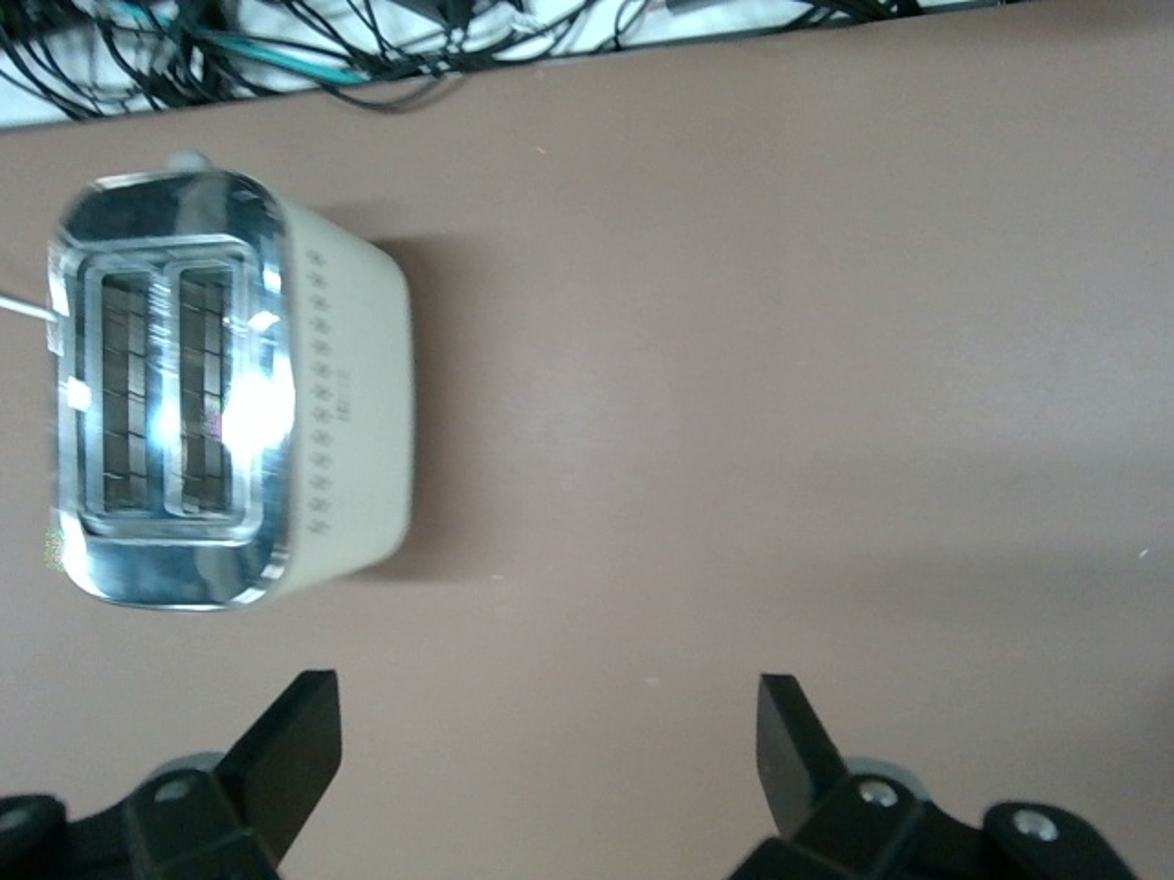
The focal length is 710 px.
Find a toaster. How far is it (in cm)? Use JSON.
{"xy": [331, 422], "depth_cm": 42.5}
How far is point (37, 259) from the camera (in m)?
0.620
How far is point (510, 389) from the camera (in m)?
0.544
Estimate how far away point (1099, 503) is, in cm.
47.0
